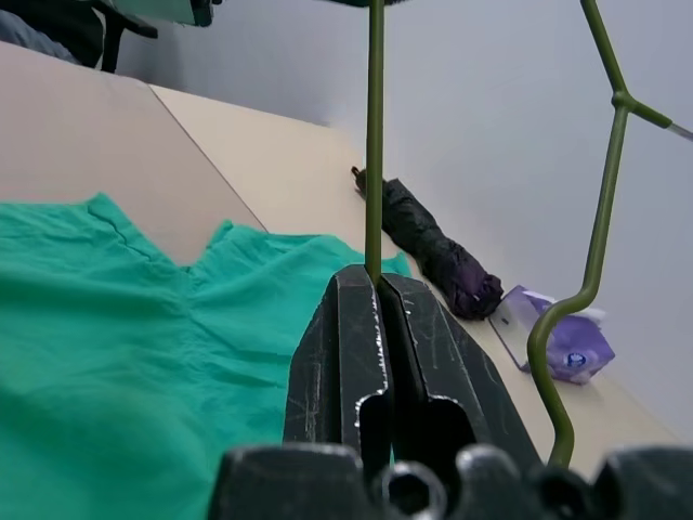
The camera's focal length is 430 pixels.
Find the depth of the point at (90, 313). The camera is separated from the point at (90, 313) by 262 mm.
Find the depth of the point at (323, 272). The camera is separated from the point at (323, 272) by 425 mm.
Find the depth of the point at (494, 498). The camera is separated from the point at (494, 498) by 46 mm.
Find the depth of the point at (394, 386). The camera is separated from the point at (394, 386) by 66 mm.
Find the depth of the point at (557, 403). The camera is separated from the point at (557, 403) by 116 mm.
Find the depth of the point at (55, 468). The camera is separated from the point at (55, 468) by 186 mm.
